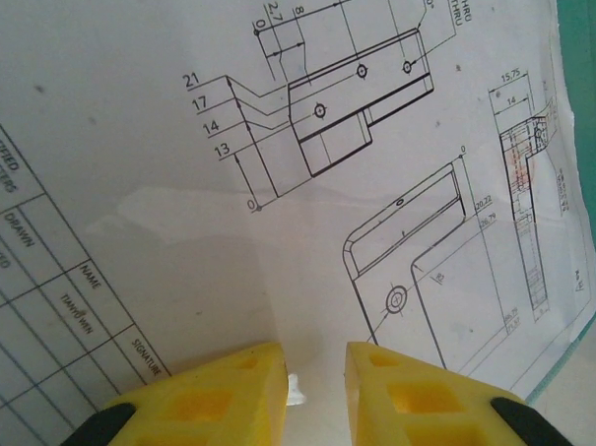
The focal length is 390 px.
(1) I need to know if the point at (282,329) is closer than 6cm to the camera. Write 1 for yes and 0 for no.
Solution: 0
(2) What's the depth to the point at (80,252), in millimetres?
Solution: about 71mm
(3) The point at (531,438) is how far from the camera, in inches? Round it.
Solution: about 2in
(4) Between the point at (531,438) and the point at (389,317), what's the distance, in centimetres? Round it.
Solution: about 6cm
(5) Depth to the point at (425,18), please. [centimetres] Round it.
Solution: about 11cm
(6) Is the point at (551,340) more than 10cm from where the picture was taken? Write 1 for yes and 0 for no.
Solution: 1
